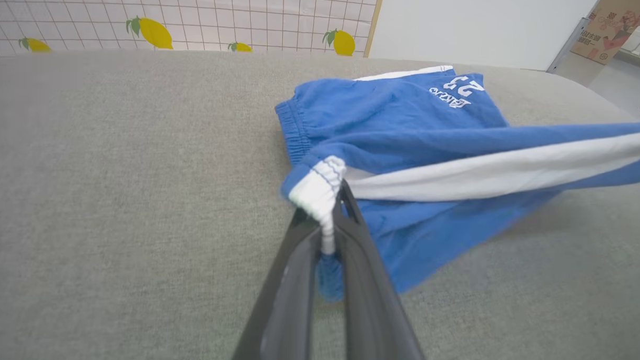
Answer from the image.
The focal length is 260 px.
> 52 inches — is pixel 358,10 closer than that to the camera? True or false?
true
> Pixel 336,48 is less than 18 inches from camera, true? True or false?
false
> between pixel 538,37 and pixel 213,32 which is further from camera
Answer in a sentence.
I'd go with pixel 538,37.
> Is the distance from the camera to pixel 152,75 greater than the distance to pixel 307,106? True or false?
true
